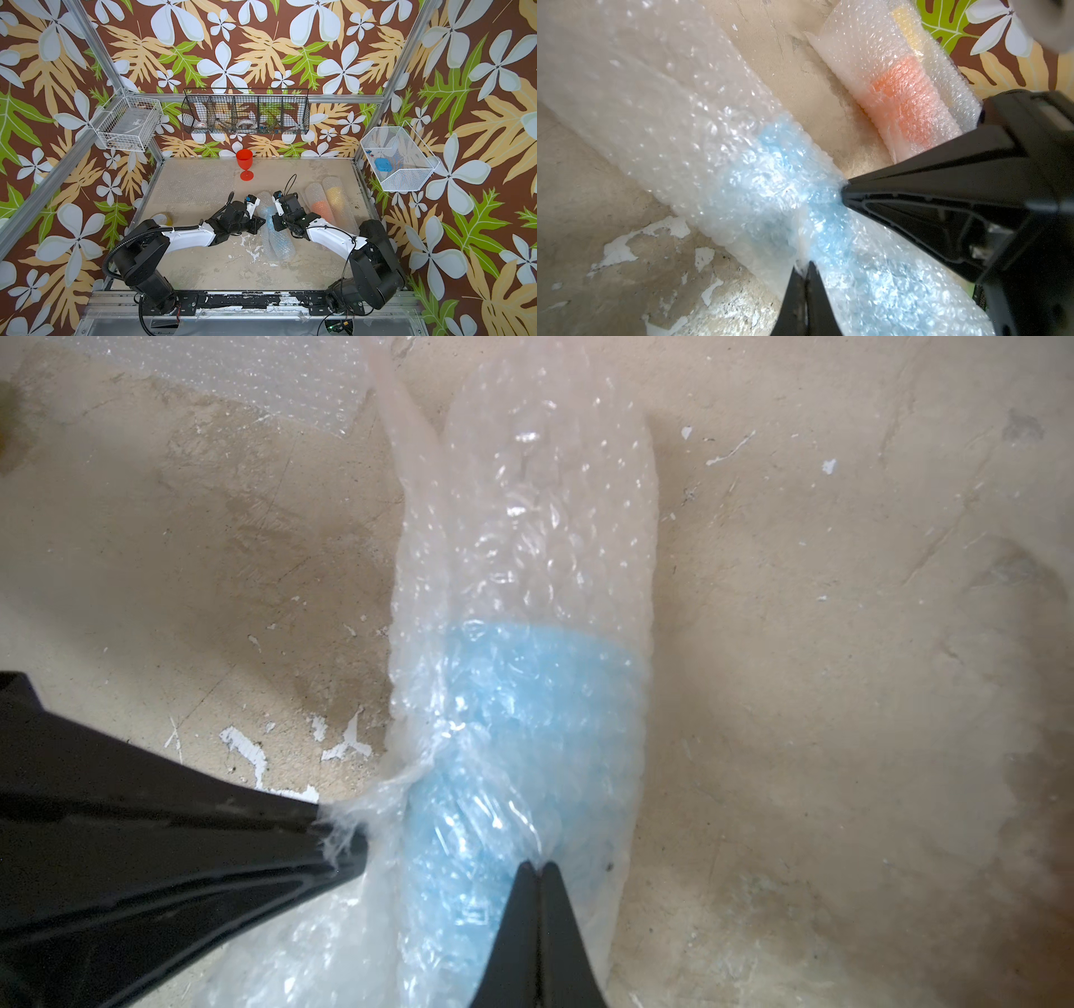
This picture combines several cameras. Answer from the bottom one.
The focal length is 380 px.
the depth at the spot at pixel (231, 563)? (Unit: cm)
approximately 23.1 cm
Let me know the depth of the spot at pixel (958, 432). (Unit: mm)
approximately 183 mm
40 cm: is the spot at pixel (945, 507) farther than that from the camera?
no
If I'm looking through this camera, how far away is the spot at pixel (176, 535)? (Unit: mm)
approximately 242 mm
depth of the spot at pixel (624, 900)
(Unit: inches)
approximately 6.3 in
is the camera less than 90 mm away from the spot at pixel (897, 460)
no
